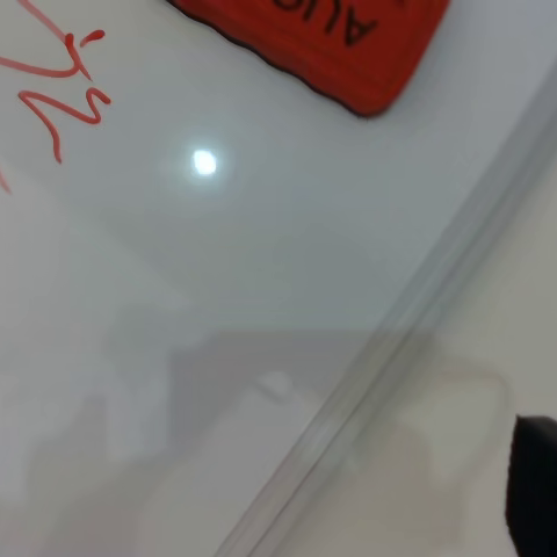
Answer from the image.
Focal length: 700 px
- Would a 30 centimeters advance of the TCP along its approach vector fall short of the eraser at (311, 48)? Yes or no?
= no
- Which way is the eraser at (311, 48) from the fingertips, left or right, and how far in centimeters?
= 3.5 to the right
